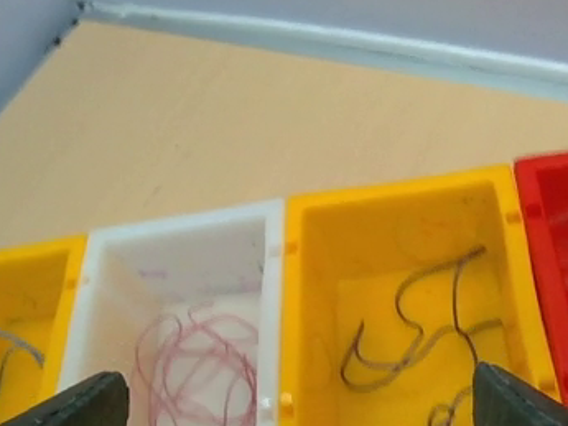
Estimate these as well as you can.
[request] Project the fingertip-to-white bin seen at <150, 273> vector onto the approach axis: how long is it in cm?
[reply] 18.9
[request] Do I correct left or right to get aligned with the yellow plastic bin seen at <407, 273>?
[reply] right
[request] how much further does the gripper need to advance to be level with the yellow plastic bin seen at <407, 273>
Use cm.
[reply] 18.6
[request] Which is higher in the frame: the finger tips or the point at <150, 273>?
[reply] the point at <150, 273>
